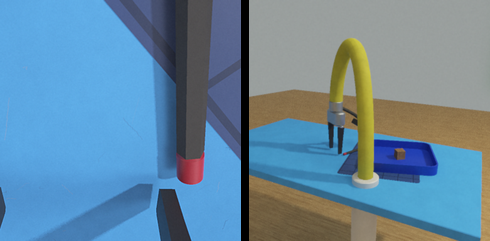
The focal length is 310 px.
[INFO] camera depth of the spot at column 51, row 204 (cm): 15.1
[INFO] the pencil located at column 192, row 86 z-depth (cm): 10.5
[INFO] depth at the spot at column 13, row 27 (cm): 10.3
